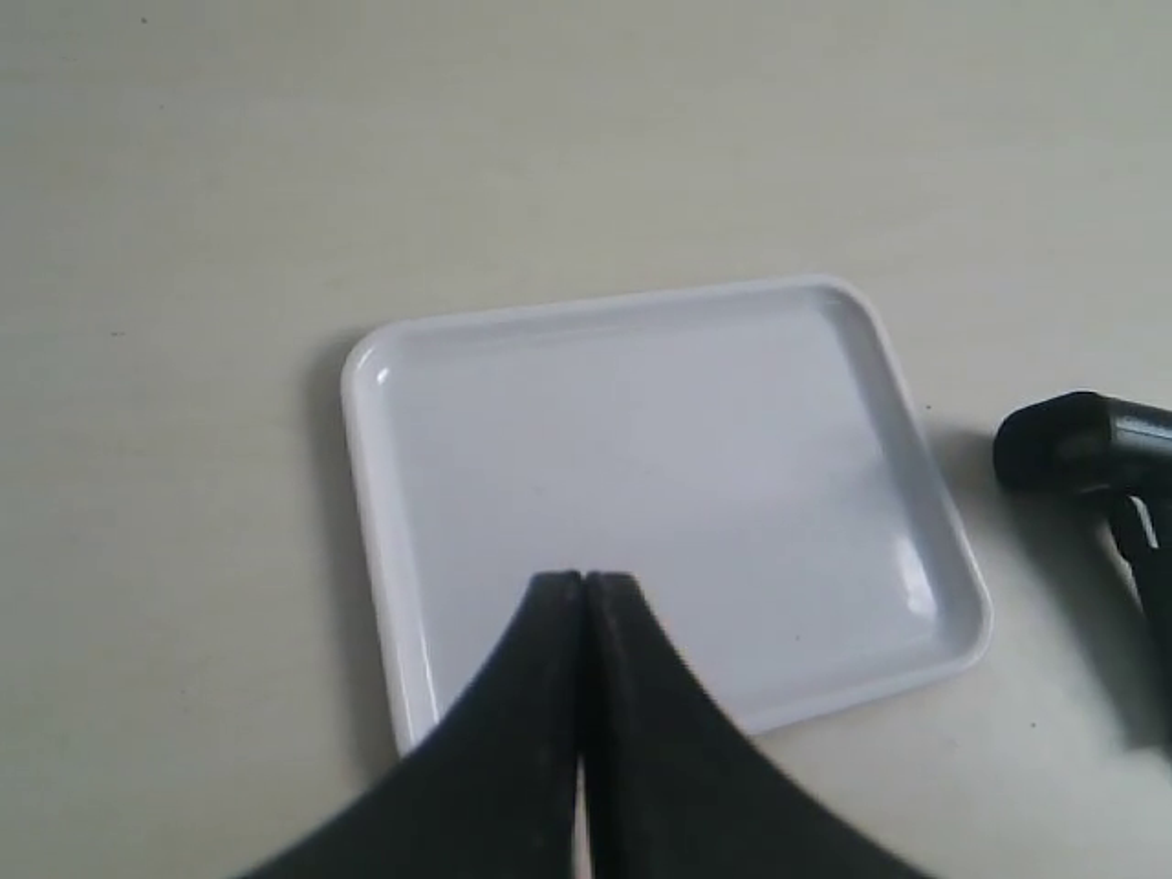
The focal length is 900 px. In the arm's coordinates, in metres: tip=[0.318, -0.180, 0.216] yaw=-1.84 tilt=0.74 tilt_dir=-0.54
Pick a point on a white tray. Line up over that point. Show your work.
White tray: at (715, 444)
Where the gripper would land: (433, 695)
Offset right in the image ≈ 0.120 m
Offset up in the image ≈ 0.109 m
Image right, in the arm's axes = (cos(yaw), sin(yaw)) = (cos(-1.84), sin(-1.84)) = (-0.266, -0.964)
Image up, in the arm's axes = (-sin(yaw), cos(yaw)) = (0.964, -0.266)
Move = offset right × image right + offset up × image up = 0.120 × (-0.266, -0.964) + 0.109 × (0.964, -0.266) = (0.073, -0.145) m
Goal = tip + move = (0.318, -0.180) + (0.073, -0.145) = (0.391, -0.325) m
Length of the move = √(0.073² + (-0.145)²) = 0.162 m
Already lined up (within 0.02 m)? 0.162 ≥ 0.02, so no
